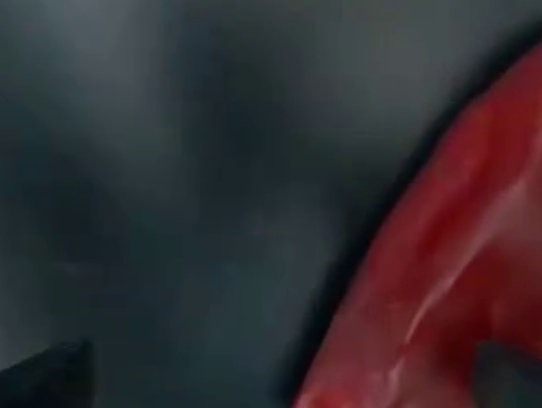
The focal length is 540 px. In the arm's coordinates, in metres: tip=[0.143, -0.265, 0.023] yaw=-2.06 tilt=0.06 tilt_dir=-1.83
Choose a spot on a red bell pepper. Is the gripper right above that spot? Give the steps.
Red bell pepper: pixel (499, 235)
Going straight down, the gripper lands at: (271, 299)
Gap right in the image ≈ 0.046 m
Gap up in the image ≈ 0.024 m
Image right, in the arm's axes = (cos(yaw), sin(yaw)) = (cos(-2.06), sin(-2.06)) = (-0.470, -0.883)
Image up, in the arm's axes = (-sin(yaw), cos(yaw)) = (0.883, -0.470)
Move = gap right × image right + gap up × image up = 0.046 × (-0.470, -0.883) + 0.024 × (0.883, -0.470) = (0.000, -0.052) m
Goal = tip + move = (0.143, -0.265) + (0.000, -0.052) = (0.143, -0.317) m
Distance to move = √(0.000² + (-0.052)²) = 0.052 m
Lined up (within 0.02 m)? 0.052 ≥ 0.02, so no
